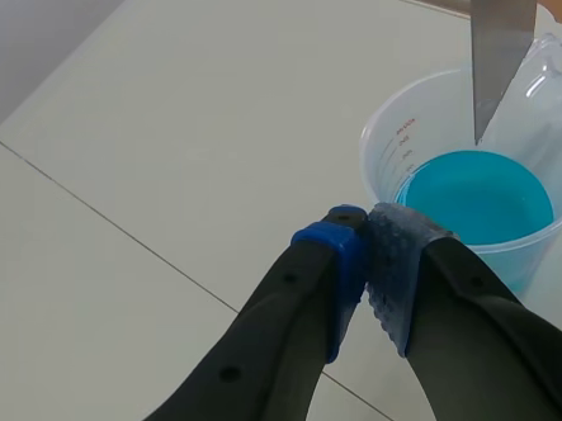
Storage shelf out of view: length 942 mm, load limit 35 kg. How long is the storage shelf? 942 mm
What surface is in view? A plain whitish surface with a thin dark seam
How far from the camera would you say the liquid near x=476, y=195 is? Use a full sentence. The distance between the lens and the liquid near x=476, y=195 is 26.5 centimeters.
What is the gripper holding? Nothing that can be seen
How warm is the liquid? Can't tell from the photo
